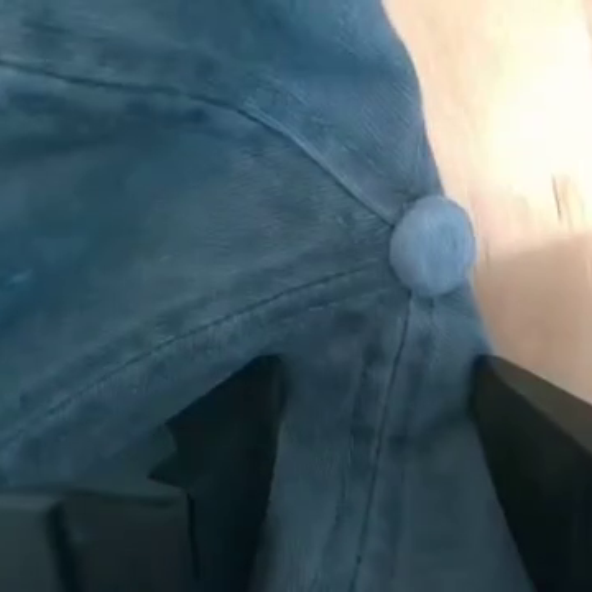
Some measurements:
1. What does the top button measure across? Give it in millimetres.
16 mm
